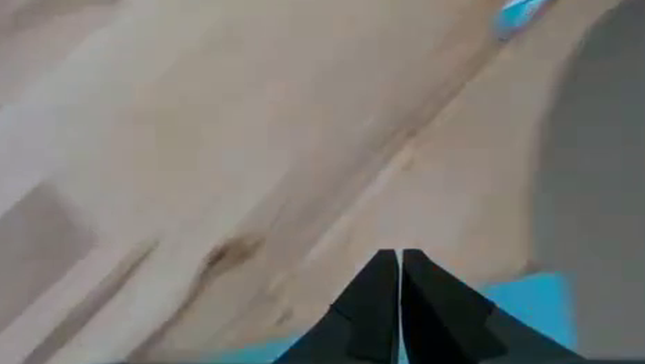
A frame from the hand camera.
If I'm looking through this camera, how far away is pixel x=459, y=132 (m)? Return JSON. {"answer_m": 0.259}
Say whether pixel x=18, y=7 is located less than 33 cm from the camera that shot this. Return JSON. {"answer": true}
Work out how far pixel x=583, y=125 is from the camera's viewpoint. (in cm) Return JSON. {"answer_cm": 26.4}
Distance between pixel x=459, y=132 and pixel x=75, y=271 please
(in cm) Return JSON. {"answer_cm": 21.9}
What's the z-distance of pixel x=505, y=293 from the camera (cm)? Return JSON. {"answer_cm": 24.1}
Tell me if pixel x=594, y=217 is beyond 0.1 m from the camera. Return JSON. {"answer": true}
